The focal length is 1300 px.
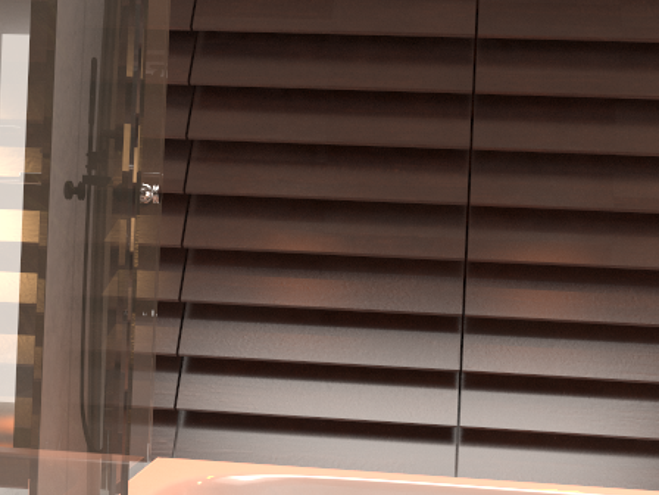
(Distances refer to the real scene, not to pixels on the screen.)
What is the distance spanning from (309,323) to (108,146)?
13.4ft

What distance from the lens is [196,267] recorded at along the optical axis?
459cm

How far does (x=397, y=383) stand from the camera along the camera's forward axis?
454 cm

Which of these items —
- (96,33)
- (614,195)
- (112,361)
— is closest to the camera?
(96,33)

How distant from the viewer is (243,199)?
460cm

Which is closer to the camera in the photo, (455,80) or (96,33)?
(96,33)

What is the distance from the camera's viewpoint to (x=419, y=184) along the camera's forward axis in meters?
4.48

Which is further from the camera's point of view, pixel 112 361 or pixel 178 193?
pixel 178 193

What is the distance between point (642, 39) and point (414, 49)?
0.76 meters

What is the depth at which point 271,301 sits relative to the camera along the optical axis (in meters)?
4.51

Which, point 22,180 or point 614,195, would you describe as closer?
point 22,180

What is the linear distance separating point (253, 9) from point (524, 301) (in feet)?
4.50

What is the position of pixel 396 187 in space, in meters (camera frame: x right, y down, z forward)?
(0.23, -0.20, 4.48)

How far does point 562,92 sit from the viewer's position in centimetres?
441

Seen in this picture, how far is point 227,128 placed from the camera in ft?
14.9

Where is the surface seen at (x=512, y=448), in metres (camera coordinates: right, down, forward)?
(0.63, 0.69, 4.51)

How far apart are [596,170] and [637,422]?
2.82 ft

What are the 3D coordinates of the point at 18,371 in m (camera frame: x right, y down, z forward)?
(-0.10, 0.04, 0.41)

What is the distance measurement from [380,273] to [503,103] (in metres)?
0.72

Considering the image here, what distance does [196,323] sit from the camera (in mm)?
4589

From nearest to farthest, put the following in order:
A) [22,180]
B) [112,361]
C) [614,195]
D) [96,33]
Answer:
[22,180] < [96,33] < [112,361] < [614,195]

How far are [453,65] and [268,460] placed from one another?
4.93ft

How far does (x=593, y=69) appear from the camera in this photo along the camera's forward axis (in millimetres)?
4446
